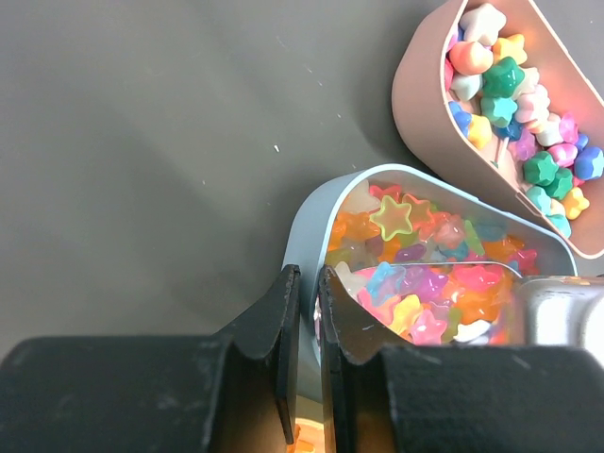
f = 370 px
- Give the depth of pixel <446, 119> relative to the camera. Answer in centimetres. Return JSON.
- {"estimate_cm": 17.2}
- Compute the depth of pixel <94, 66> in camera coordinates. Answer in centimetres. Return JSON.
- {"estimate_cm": 14.0}
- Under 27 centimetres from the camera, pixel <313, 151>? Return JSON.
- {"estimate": true}
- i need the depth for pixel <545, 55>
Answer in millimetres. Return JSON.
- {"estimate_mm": 221}
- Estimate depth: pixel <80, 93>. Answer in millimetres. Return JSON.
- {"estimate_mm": 138}
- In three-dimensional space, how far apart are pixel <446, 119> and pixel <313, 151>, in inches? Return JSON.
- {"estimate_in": 2.5}
